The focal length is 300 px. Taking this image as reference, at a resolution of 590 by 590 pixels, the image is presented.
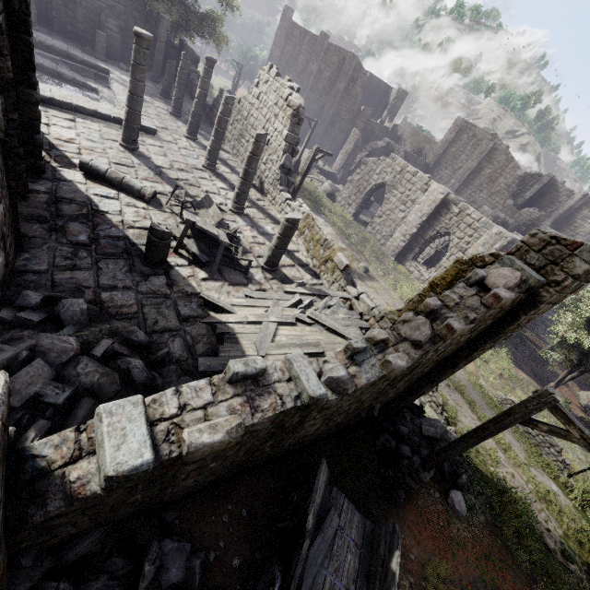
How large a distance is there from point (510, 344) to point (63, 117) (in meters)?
29.1

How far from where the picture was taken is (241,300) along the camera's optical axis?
8.64m

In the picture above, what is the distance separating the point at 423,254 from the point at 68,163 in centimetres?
2491

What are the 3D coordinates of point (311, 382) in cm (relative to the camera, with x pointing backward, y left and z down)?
(-453, -25, 134)

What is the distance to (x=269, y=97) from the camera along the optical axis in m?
14.8

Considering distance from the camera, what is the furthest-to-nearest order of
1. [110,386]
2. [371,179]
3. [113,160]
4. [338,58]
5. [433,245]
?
[338,58] > [433,245] > [371,179] > [113,160] > [110,386]

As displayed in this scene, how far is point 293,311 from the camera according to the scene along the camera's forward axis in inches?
345

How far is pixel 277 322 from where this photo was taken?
8016mm

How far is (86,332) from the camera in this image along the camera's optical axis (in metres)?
5.45

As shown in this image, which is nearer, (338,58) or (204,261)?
(204,261)

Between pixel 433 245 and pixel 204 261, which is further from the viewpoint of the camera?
pixel 433 245

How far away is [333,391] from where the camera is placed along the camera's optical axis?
16.6 ft

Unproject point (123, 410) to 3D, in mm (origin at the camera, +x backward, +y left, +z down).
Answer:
(-3406, 1985, 1336)

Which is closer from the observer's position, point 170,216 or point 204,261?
point 204,261

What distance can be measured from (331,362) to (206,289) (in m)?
4.59

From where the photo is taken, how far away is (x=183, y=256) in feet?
29.4

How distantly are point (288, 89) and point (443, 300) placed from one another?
41.0 feet

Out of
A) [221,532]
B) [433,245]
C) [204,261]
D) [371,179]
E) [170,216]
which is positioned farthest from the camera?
[433,245]

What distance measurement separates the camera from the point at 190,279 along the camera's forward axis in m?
8.36

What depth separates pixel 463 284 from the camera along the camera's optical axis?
6055 mm

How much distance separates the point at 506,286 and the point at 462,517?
281 inches

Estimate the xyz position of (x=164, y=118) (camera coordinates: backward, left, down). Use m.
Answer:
(-17.09, 7.56, -10.23)

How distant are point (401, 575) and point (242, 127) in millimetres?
19553
